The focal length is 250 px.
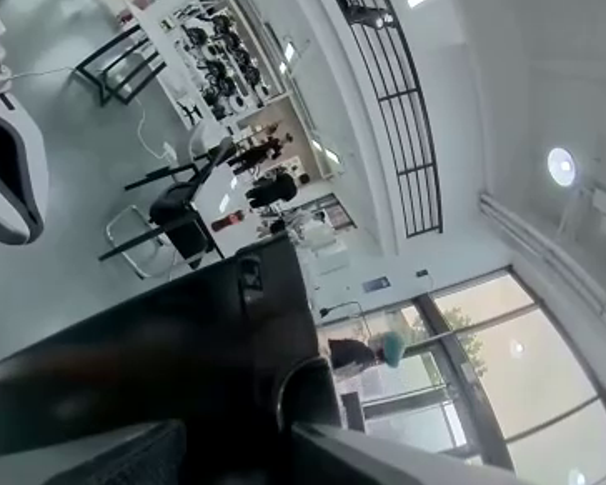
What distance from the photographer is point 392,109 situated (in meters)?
4.376

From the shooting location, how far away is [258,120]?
8.254m

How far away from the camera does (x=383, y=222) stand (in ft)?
16.792

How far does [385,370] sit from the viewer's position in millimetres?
3658

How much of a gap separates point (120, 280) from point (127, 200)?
0.761 metres

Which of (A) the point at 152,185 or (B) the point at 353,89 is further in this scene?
(B) the point at 353,89

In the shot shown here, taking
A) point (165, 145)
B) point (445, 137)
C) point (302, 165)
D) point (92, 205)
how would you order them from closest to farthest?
point (92, 205), point (165, 145), point (445, 137), point (302, 165)

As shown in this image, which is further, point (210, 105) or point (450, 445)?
point (210, 105)

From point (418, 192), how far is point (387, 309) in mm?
2376

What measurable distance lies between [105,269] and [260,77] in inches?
151.77

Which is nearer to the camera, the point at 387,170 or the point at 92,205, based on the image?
the point at 92,205

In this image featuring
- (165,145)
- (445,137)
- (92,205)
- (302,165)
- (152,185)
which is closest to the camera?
(92,205)

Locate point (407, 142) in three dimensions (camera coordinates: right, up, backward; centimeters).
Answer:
(192.4, 184.2, -468.9)

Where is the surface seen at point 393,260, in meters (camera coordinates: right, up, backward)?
(1.849, -0.326, -5.216)

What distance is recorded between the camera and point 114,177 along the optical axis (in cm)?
172.0

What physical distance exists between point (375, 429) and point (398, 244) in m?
3.523

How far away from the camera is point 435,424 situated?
2.751 m

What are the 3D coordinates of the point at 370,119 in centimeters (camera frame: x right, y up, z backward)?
(113.6, 200.3, -415.9)

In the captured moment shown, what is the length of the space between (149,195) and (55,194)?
1035mm

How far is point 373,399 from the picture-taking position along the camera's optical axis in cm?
330.6

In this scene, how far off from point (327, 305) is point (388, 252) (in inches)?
69.50

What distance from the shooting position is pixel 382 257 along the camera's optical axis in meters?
5.443

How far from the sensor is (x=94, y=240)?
129.6 cm
